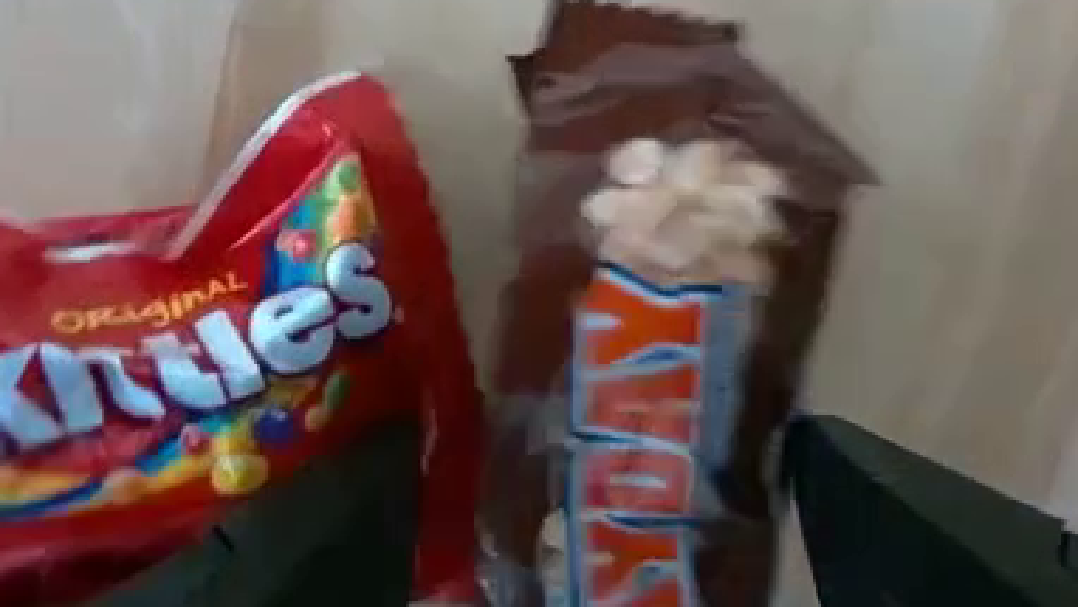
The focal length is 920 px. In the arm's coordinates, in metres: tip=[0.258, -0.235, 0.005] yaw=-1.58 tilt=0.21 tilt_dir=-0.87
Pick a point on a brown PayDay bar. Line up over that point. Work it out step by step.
Brown PayDay bar: pixel (647, 427)
Spot straight below the gripper: (611, 454)
Gap right in the image ≈ 0.001 m
Gap up in the image ≈ 0.007 m
Image right, in the arm's axes = (cos(yaw), sin(yaw)) = (cos(-1.58), sin(-1.58)) = (-0.009, -1.000)
Image up, in the arm's axes = (-sin(yaw), cos(yaw)) = (1.000, -0.009)
Move = gap right * image right + gap up * image up = 0.001 * (-0.009, -1.000) + 0.007 * (1.000, -0.009) = (0.007, -0.001) m
New position = tip + move = (0.258, -0.235) + (0.007, -0.001) = (0.265, -0.236) m
Length of the move = sqrt(0.007^2 + (-0.001)^2) = 0.007 m
Lined up before the move (within 0.02 m)? 0.007 < 0.02, so yes
